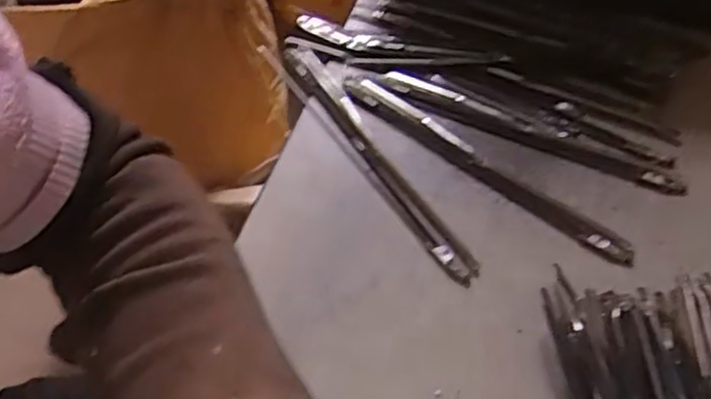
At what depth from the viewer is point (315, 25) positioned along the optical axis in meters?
0.455

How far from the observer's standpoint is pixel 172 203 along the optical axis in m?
0.254

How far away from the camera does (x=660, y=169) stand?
39.7 cm

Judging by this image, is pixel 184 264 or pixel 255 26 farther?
pixel 255 26

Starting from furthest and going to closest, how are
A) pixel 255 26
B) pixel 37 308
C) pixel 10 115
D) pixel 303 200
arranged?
pixel 37 308
pixel 255 26
pixel 303 200
pixel 10 115

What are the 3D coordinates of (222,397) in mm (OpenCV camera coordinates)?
(-40, 60, 215)

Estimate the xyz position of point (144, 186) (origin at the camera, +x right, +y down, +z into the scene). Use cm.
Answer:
(-7.5, -0.5, 25.1)

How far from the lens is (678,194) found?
38.7 centimetres

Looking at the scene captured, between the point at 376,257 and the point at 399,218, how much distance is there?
2.7cm

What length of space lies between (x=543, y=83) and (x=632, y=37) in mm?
65

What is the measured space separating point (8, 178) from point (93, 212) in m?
0.034

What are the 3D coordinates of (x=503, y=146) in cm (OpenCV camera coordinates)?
(8.6, -3.1, 40.6)

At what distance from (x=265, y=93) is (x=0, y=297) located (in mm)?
617

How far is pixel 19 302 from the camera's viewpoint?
1.100 meters

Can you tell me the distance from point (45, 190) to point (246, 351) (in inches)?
3.34

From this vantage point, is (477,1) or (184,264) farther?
(477,1)

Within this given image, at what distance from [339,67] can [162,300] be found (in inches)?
9.72

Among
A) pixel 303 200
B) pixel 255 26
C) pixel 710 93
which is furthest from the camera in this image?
pixel 255 26

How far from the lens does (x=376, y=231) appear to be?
0.368 meters

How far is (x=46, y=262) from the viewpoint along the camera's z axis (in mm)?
277

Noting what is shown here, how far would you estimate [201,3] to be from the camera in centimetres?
66.6

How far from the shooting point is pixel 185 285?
0.765 ft

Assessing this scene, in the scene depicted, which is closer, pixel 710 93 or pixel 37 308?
pixel 710 93
